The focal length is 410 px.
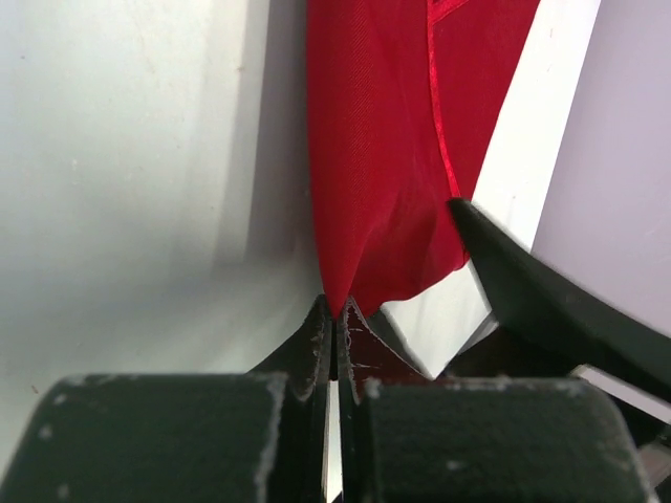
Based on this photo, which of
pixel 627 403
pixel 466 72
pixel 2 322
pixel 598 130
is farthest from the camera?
pixel 598 130

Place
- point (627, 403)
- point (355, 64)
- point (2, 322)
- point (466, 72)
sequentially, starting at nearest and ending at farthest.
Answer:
point (2, 322)
point (355, 64)
point (627, 403)
point (466, 72)

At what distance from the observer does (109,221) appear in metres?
0.099

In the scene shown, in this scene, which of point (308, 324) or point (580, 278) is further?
point (580, 278)

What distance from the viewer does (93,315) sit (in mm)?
102

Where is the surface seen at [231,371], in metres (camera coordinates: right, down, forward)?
(-0.040, 0.043, 0.152)

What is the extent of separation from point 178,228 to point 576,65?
2.134 feet

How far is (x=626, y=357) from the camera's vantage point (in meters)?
0.153

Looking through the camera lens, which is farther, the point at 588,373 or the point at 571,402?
the point at 588,373

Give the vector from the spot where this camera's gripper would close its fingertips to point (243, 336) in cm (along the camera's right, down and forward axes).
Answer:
(-3.4, 1.3, 0.3)

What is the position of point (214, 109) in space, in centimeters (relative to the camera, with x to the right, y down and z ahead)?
(-3.5, -4.1, 11.4)

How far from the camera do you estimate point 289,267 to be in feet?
0.535

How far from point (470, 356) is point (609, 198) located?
661 millimetres

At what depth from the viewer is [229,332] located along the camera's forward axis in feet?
0.477

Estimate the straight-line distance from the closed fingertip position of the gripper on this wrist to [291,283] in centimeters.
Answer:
2.6

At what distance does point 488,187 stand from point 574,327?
0.222 metres

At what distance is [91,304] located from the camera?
0.101 metres

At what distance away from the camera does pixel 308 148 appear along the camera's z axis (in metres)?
0.141

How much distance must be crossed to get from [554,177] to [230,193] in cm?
76.1

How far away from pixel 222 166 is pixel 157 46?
0.036 meters

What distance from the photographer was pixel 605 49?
26.04 inches

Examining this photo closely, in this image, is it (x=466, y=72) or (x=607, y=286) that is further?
(x=607, y=286)

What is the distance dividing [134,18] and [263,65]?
0.133ft

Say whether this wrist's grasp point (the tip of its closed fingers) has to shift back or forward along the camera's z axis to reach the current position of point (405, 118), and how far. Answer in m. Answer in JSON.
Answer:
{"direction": "forward", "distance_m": 0.034}

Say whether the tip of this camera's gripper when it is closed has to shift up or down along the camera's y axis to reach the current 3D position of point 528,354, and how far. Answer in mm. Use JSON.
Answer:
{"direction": "down", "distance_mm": 29}

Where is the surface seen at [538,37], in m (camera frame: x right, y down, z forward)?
(0.177, -0.194, 0.360)

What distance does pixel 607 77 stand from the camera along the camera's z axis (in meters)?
0.668
